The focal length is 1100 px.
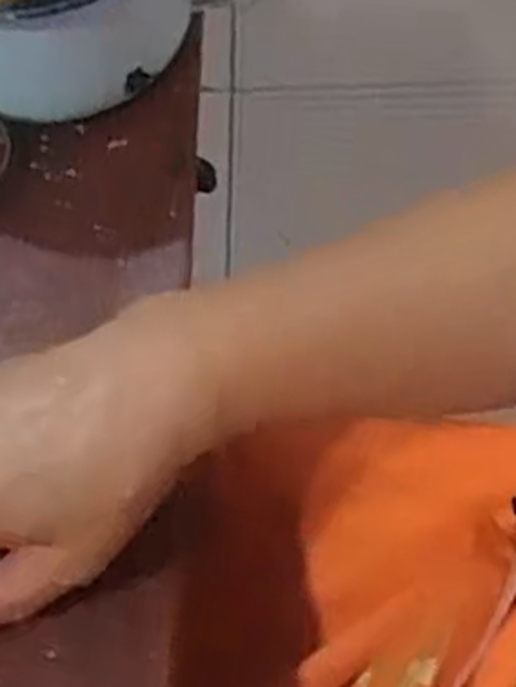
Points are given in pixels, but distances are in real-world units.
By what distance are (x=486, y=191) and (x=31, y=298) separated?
0.668ft

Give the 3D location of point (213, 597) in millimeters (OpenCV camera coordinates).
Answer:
(-24, 132, 584)

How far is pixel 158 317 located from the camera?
370mm

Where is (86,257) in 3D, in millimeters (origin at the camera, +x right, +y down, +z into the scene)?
(-77, -39, 488)

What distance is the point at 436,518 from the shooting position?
0.522 meters

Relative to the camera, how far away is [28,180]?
510 mm

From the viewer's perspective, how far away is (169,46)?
1.704 ft

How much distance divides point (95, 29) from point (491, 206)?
0.691ft

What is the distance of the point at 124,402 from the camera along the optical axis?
0.358 meters

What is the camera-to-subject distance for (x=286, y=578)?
0.591 metres

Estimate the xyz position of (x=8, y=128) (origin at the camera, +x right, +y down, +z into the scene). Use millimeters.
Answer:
(-120, -104, 515)

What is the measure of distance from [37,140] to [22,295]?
0.276ft

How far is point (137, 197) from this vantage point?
51.3 cm

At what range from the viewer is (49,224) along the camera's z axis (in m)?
0.497

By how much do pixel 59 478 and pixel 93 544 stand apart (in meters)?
0.025

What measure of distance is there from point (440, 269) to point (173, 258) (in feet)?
0.482

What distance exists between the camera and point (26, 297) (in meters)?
0.480

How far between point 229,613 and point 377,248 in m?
0.274
